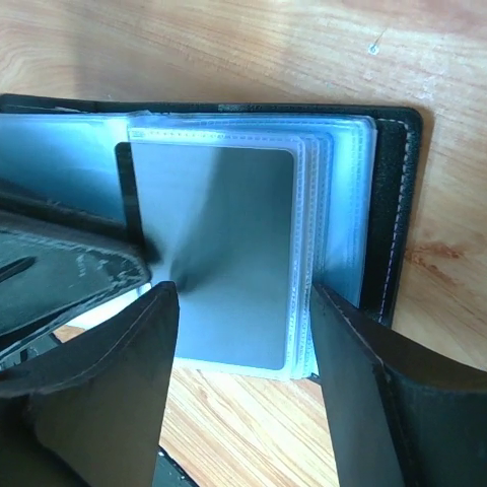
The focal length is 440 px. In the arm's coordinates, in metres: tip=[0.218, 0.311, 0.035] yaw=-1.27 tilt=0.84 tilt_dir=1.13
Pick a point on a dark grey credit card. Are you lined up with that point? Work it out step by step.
Dark grey credit card: at (230, 233)
Spot straight below the gripper: (231, 293)
Offset right in the image ≈ 0.003 m
Offset up in the image ≈ 0.023 m
Image right, in the arm's axes = (cos(yaw), sin(yaw)) = (cos(-1.27), sin(-1.27)) = (0.296, -0.955)
Image up, in the arm's axes = (-sin(yaw), cos(yaw)) = (0.955, 0.296)
Move = offset right × image right + offset up × image up = 0.003 × (0.296, -0.955) + 0.023 × (0.955, 0.296) = (0.023, 0.004) m
Target = tip + move = (0.218, 0.311) + (0.023, 0.004) = (0.241, 0.315) m
Length of the move = √(0.023² + 0.004²) = 0.023 m
Lined up (within 0.02 m)? 0.023 ≥ 0.02, so no
